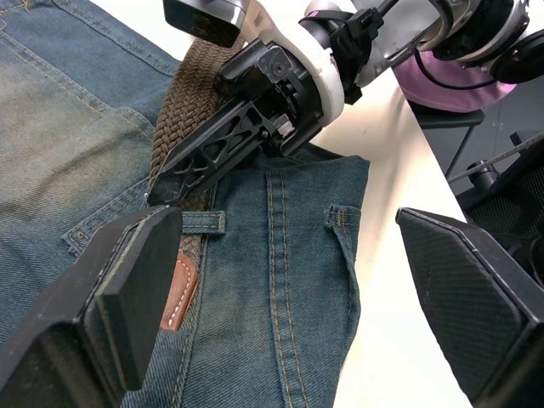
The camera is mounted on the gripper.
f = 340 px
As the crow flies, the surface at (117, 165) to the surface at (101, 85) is four inches.
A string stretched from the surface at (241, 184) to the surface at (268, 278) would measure three inches.
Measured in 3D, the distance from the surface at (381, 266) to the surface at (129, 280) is eight inches.
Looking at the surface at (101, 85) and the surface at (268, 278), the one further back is the surface at (101, 85).
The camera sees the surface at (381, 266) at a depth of nine inches.
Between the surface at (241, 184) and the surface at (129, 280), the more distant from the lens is the surface at (241, 184).
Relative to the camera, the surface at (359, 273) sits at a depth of nine inches.
